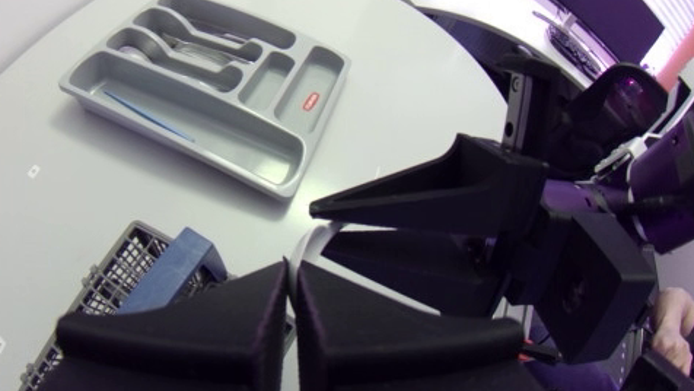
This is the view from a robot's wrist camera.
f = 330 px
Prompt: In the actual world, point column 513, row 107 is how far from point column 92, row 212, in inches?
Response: 16.1 inches

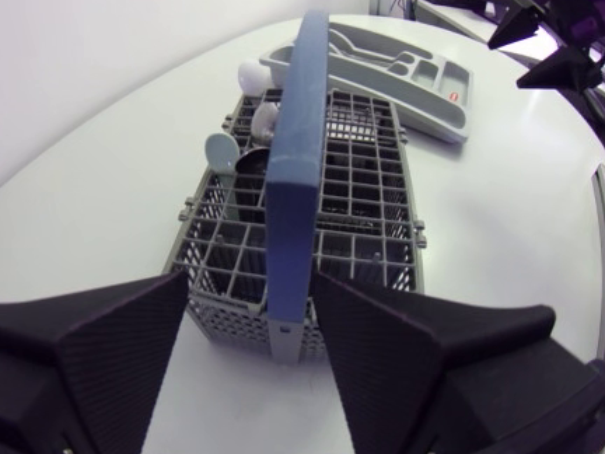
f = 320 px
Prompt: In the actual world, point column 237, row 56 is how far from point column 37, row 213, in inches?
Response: 20.2 inches

